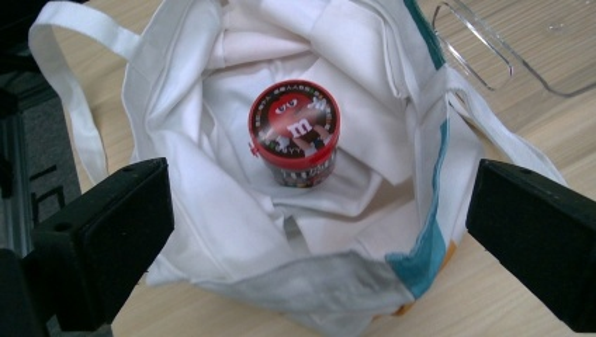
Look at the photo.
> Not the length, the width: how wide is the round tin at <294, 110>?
My estimate is 6.1 centimeters.
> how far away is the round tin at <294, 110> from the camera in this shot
Looks like 21.1 centimeters.
